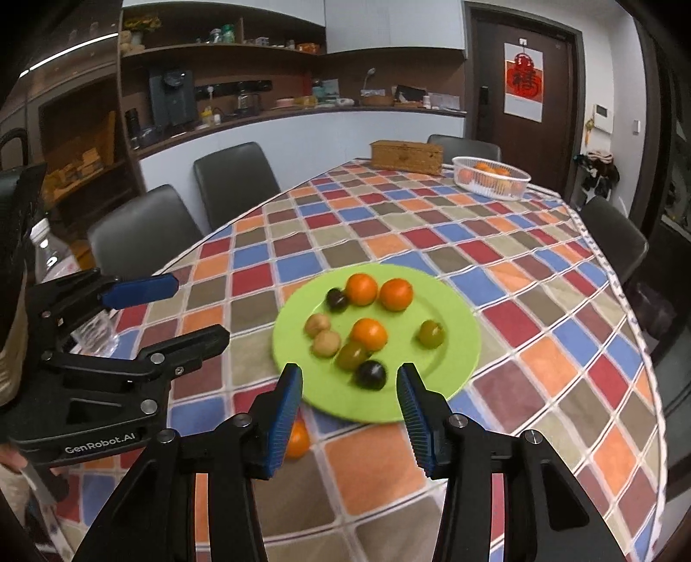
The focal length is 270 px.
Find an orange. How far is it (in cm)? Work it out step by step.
Pixel: (397, 291)
Edge pixels: (379, 294), (413, 294)
Size in pixels = 413 - 379 = 34 px
Real size: about 3.9 cm
Distance from the camera = focal length * real size / size in pixels = 270 * 3.9 / 34 = 31.0 cm
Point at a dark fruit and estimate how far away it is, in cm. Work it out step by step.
Pixel: (370, 375)
Edge pixels: (357, 368), (385, 382)
Size in pixels = sqrt((385 - 357)^2 + (382 - 368)^2) = 31 px
Real size: about 2.8 cm
Distance from the camera = focal length * real size / size in pixels = 270 * 2.8 / 31 = 24.4 cm
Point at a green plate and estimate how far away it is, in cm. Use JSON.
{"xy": [445, 367], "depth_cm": 23.8}
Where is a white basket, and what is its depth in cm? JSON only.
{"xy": [507, 188], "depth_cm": 63.8}
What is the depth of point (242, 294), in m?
0.362
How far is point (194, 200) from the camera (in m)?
0.912
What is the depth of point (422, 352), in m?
0.265
